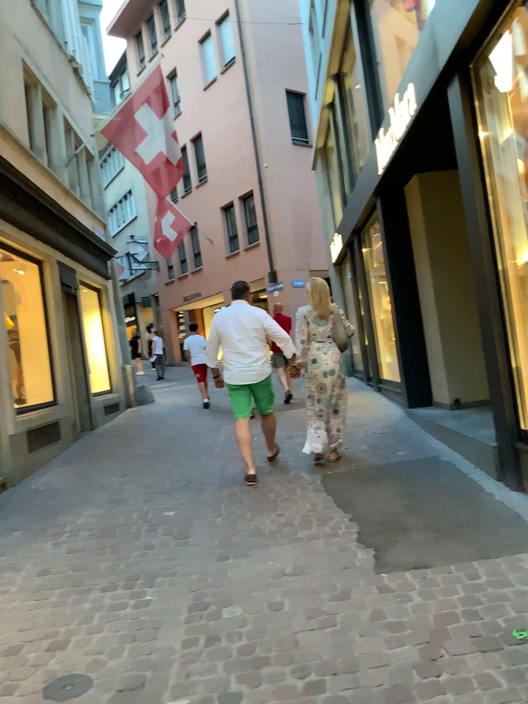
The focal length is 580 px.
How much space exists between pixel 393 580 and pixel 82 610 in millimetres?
1576

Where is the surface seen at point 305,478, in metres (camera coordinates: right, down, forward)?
(0.36, 1.12, 4.90)

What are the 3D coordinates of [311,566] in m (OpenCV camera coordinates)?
(0.26, 1.20, 3.16)

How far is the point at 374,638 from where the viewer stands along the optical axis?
239cm

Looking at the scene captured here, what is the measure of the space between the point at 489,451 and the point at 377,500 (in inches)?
34.8

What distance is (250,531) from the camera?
152 inches

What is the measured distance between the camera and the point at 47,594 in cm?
322

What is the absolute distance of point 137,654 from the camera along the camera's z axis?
2.54 m

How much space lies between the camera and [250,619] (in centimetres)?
270

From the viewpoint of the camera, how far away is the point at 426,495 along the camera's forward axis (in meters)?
4.02

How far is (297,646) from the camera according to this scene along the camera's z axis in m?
2.42

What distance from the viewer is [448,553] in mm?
3066

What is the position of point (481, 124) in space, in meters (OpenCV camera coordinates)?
(1.46, -1.48, 3.91)

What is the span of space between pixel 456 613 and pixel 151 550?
1.99 meters

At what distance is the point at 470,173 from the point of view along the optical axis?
13.0 feet
